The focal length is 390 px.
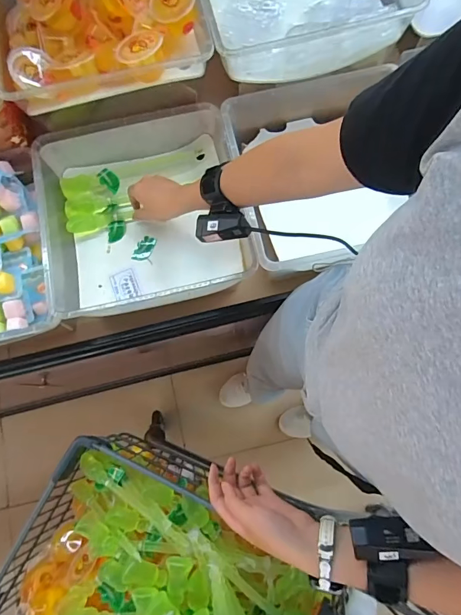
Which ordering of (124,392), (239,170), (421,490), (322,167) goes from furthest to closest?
1. (124,392)
2. (239,170)
3. (322,167)
4. (421,490)

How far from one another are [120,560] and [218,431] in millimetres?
752

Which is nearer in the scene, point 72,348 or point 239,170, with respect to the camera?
point 239,170

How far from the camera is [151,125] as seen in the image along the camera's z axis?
2.043 ft

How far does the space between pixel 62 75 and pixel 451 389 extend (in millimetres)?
615

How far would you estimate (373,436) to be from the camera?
28.9 cm

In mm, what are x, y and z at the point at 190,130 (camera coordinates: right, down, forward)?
(-69, -300, 655)

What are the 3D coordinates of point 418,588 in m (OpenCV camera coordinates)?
(0.176, 0.262, 0.361)

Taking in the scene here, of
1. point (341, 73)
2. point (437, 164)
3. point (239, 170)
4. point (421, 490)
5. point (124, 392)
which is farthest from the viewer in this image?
point (124, 392)

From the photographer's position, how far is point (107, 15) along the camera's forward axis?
601 millimetres

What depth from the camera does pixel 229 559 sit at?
1.788 feet

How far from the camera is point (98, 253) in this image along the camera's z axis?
64.2 cm

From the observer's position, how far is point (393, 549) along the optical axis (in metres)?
0.347

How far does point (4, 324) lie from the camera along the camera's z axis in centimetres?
57.2

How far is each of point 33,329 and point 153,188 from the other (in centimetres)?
26.3

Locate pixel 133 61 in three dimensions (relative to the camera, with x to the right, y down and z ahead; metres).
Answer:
(-0.130, -0.330, 0.518)

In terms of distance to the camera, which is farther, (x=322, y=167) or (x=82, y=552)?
(x=82, y=552)

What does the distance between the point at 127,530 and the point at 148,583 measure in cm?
7.7

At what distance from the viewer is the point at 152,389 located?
1.311 metres

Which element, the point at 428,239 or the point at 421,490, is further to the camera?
the point at 421,490

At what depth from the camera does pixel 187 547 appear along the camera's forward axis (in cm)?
54.8

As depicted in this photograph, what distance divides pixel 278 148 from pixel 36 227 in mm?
402

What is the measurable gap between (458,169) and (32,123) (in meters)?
0.617
